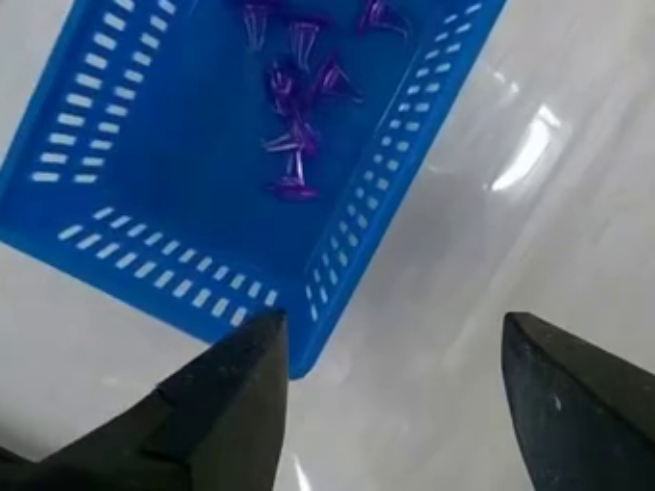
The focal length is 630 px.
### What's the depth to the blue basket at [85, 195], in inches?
9

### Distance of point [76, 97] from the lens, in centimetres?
20

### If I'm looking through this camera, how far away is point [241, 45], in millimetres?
233

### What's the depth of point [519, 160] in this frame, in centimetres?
24

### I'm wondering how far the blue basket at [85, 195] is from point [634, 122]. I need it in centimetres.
21

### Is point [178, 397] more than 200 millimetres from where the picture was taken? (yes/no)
no

